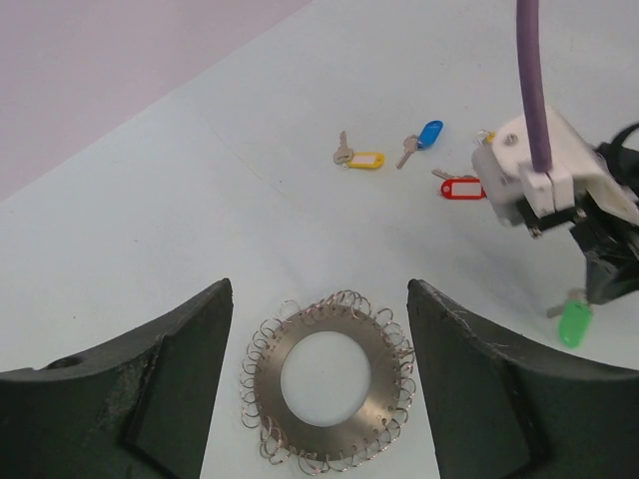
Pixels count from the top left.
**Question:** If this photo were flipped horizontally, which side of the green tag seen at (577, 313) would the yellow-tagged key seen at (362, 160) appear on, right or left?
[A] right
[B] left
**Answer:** [A] right

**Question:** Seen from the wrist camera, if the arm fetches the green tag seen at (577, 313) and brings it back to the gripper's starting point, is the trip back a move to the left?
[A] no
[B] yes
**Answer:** [B] yes

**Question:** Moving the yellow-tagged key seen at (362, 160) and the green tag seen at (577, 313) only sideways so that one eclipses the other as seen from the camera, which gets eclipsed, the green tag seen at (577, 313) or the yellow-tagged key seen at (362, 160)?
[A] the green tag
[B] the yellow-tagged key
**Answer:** [B] the yellow-tagged key

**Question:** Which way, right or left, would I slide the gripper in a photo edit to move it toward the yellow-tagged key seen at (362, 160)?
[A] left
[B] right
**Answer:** [B] right

